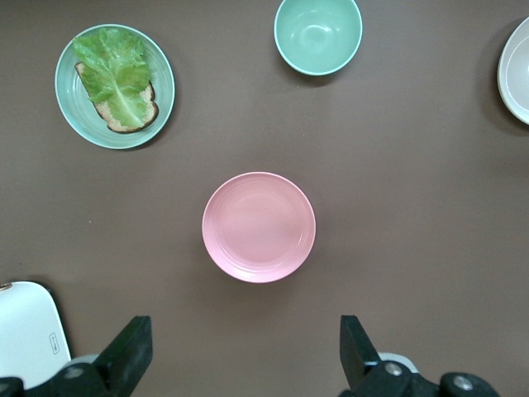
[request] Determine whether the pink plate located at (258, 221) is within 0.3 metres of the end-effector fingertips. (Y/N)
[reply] N.
